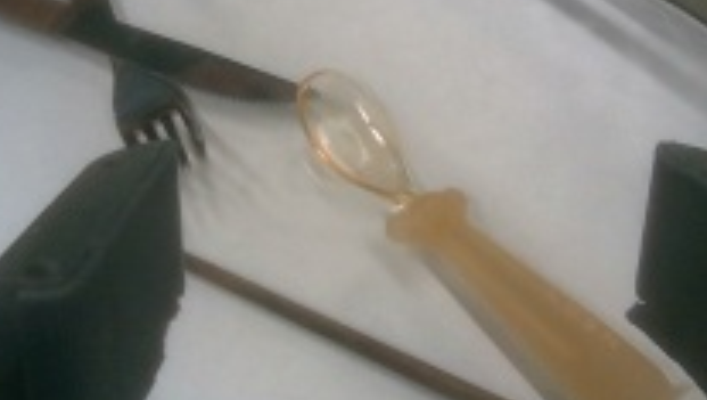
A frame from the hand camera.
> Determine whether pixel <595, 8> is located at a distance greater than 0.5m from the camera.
no
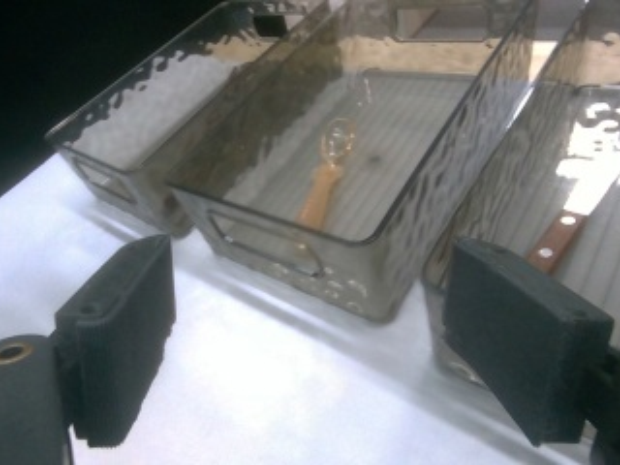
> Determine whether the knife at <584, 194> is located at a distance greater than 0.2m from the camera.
yes
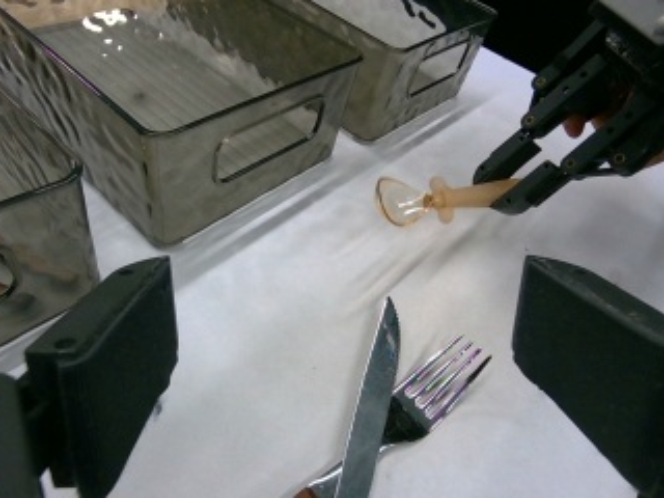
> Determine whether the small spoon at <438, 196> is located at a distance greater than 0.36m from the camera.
no
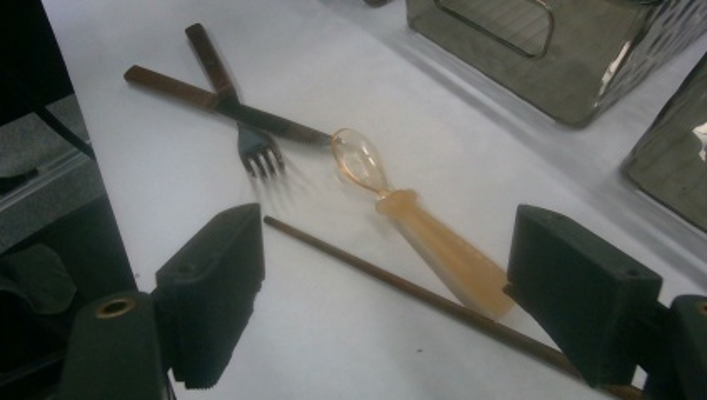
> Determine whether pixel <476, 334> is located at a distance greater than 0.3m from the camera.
no
